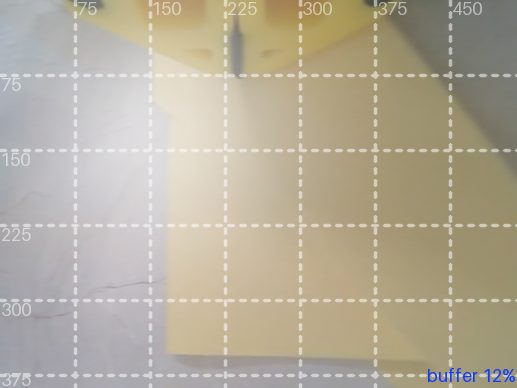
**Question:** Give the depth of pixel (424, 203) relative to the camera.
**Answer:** Looks like 6.5 cm.

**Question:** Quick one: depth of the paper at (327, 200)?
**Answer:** It's 7.6 cm away.

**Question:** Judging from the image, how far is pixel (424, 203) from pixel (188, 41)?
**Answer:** Roughly 4.8 cm in a straight line.

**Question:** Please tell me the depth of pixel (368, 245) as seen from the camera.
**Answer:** The camera is 6.9 cm from pixel (368, 245).

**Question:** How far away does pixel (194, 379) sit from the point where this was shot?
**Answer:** It's about 8.6 cm away.

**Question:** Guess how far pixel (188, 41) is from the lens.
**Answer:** The depth is 7.3 cm.

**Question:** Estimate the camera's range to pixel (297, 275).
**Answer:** I'd estimate 7.6 cm.

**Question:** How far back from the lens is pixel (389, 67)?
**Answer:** 7.4 cm from the camera.

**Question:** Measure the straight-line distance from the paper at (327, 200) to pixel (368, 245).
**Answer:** Somewhere around 1.2 cm.

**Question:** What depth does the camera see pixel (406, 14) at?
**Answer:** That's 7.4 cm.

